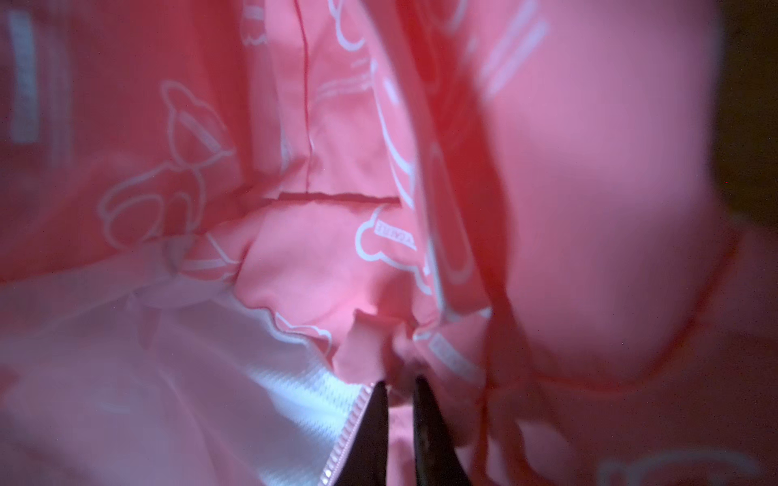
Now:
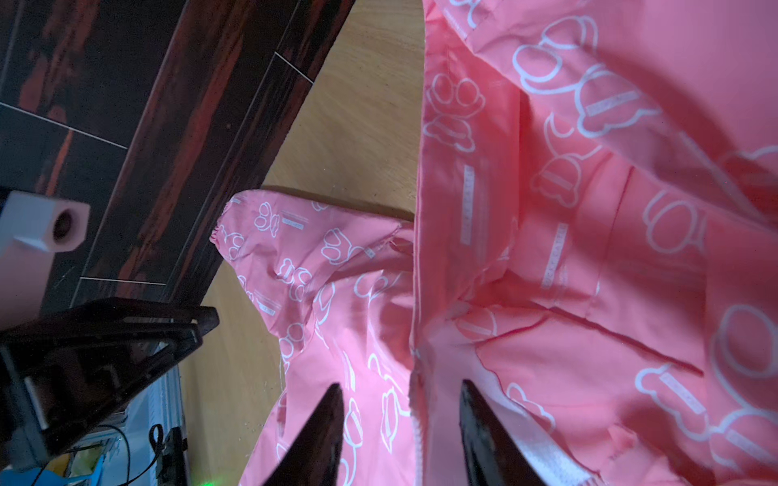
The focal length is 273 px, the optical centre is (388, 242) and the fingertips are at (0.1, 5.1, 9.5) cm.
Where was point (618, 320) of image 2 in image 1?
[334, 175]
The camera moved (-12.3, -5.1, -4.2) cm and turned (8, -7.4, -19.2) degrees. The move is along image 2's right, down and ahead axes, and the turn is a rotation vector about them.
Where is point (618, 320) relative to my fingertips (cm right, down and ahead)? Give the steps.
Match in image 1: (334, 175)
Lens distortion: small
With the camera's turn undone = (334, 175) rotated by (-8, 7.4, 19.2) degrees = (388, 207)
Parallax in x = 388 - 618 = -230 px
Pixels from centre = 388 - 388 = 0 px
Depth = (focal length * move right - pixels from centre * move ahead) / parallax = (273 * (-12.3) - 0 * (-4.2)) / (-230) = (-3357.9 - 0) / (-230) = -3357.9 / (-230) = 14.6 cm
Right of the camera ≈ 12.4 cm
Down from the camera ≈ 3.9 cm
Offset = (right, down, depth) - fingertips = (12.4, 3.9, 14.6) - (0.1, 5.1, 9.5) = (12.3, -1.2, 5.1) cm
Between the fingers? no
